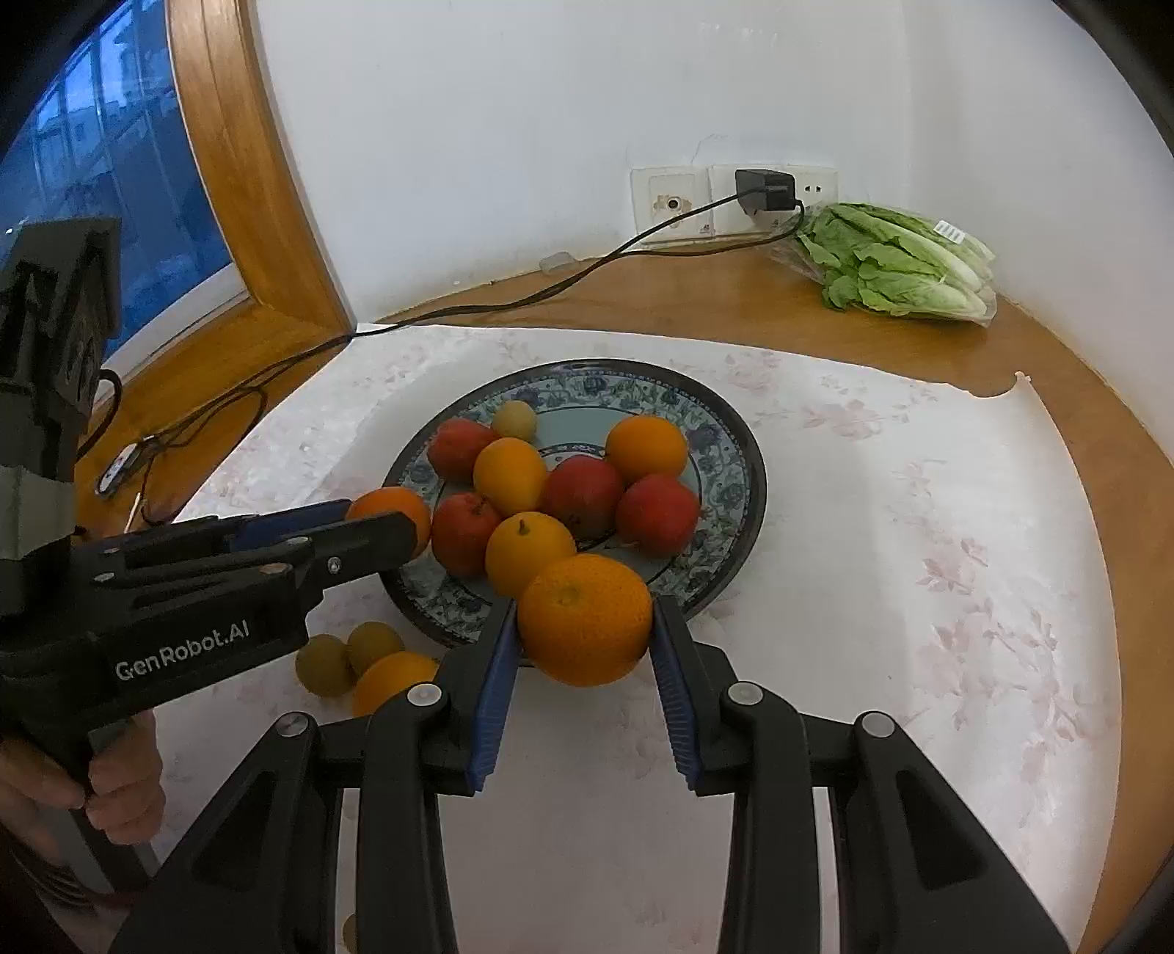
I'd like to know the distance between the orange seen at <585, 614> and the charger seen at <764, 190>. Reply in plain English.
About 0.438 m, straight-line.
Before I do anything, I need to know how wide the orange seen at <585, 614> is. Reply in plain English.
roughly 0.033 m
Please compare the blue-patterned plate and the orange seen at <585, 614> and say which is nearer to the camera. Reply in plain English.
The orange, it seems.
